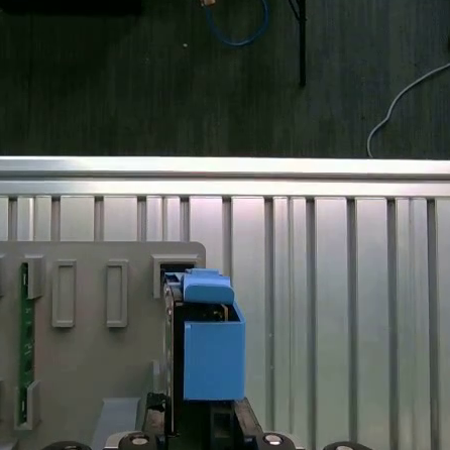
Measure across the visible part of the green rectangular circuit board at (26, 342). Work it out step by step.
Physical size ≈ 13.3 cm
Endpoints: (26, 263), (26, 421)
Size in pixels = 421 - 263 = 158 px
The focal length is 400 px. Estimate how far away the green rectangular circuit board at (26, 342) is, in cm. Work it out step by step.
Depth = focal length × physical size / size in pixels = 400 × 13.3 / 158 = 33.7 cm
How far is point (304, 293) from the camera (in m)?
0.374
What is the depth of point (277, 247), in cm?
37.4
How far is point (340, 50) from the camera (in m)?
1.226
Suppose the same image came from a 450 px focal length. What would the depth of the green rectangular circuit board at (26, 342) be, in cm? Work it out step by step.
Depth = focal length × physical size / size in pixels = 450 × 13.3 / 158 = 37.9 cm
